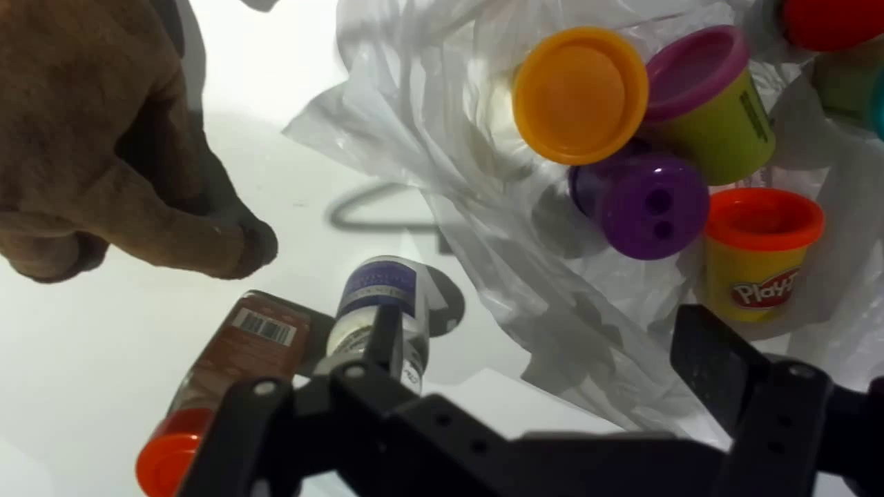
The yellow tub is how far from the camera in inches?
9.1 in
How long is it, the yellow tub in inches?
2.6 in
